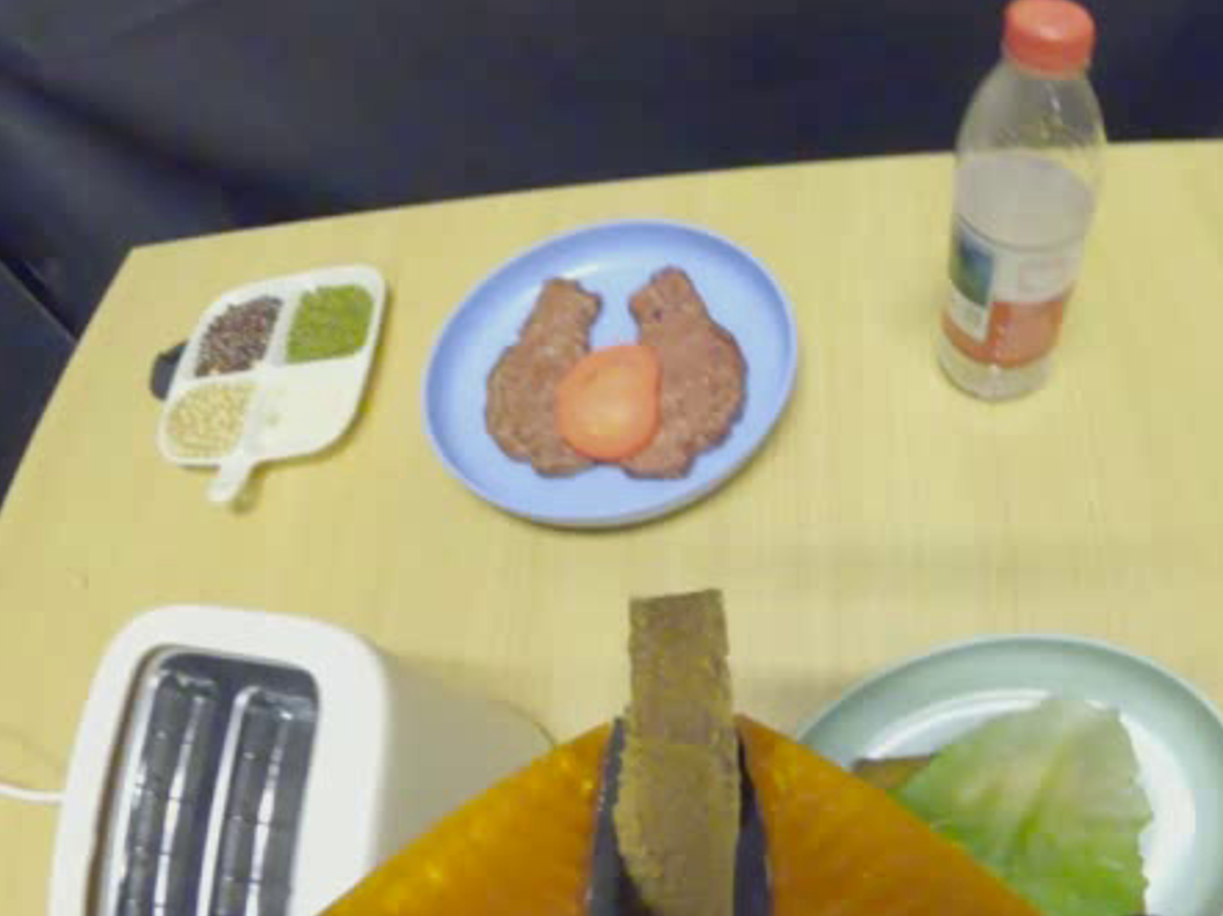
1. Is the small divided seasoning tray located at [264, 397]'s pixel x-coordinate less than half the image width?
yes
2. Is the strip of image to the left of the green plate located at [1003, 673] wider than the strip to its right?
yes
